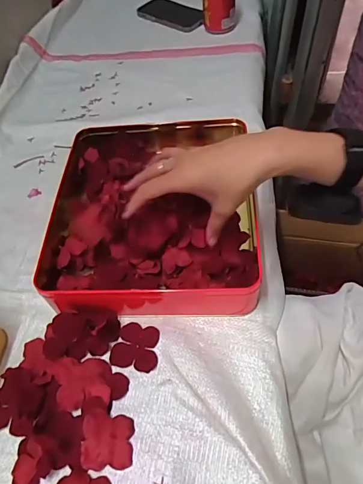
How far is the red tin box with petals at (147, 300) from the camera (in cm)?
46.6
